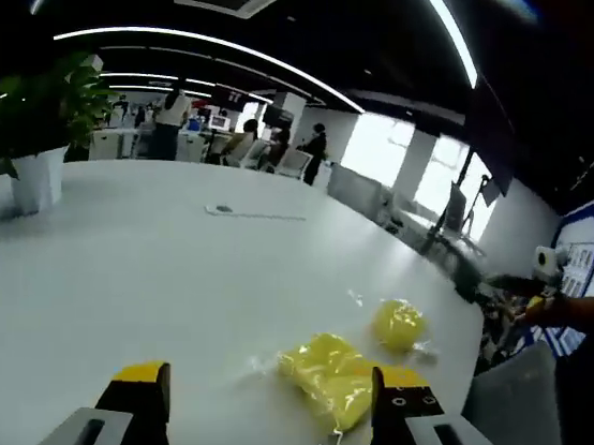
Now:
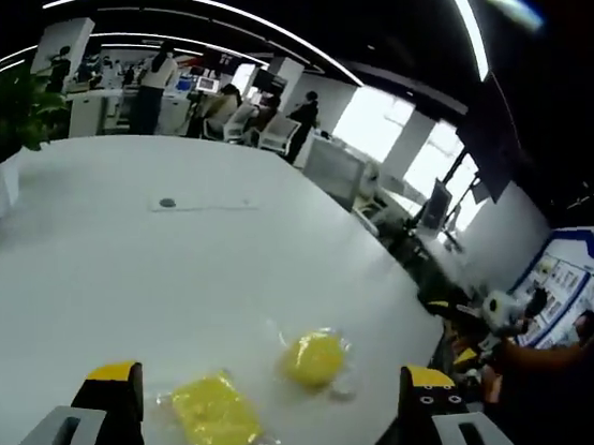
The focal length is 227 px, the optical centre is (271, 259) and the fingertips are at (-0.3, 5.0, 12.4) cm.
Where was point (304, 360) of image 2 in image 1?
[397, 323]
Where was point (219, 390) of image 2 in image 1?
[338, 346]
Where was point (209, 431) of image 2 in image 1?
[339, 389]
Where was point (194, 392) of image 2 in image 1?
[312, 351]
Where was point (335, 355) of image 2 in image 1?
[419, 321]
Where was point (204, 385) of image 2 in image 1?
[321, 343]
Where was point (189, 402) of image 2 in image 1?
[308, 362]
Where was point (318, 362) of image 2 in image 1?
[410, 325]
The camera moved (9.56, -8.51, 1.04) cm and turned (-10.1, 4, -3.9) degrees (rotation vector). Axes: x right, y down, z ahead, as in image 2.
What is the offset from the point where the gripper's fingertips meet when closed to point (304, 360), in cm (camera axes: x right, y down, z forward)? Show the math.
In image 1: (397, 323)
Lens distortion: significant, but it mostly cancels in the depth
Corrected for the turn = (397, 323) rotated by (10.1, -4, 3.9) degrees = (370, 287)
Parallax in y = 287 - 360 = -73 px
Pixels from centre = 287 - 259 = 28 px
Depth = (focal length * move down - pixels from centre * move ahead) / parallax = (227 * (-8.51) - 28 * 1.04) / (-73) = (-1931.77 - 29.12) / (-73) = -1960.89 / (-73) = 26.9 cm
Right of the camera ≈ 4.1 cm
Down from the camera ≈ 12.9 cm
From the fingertips = (right, down, depth) - fingertips = (4.1, 12.9, 26.9) - (-0.3, 5.0, 12.4) = (4.4, 7.9, 14.5) cm
If I closed now, would that point be between the fingertips? no
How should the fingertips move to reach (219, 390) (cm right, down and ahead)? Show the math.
In image 1: (338, 346)
Lens distortion: too large to triangulate
Depth by eye ≈ 20.1 cm
Right of the camera ≈ -5.4 cm
Down from the camera ≈ 13.5 cm
From the fingertips = (right, down, depth) - fingertips = (-5.4, 13.5, 20.1) - (-0.3, 5.0, 12.4) = (-5.1, 8.5, 7.7) cm
If I closed now, would that point be between the fingertips? no
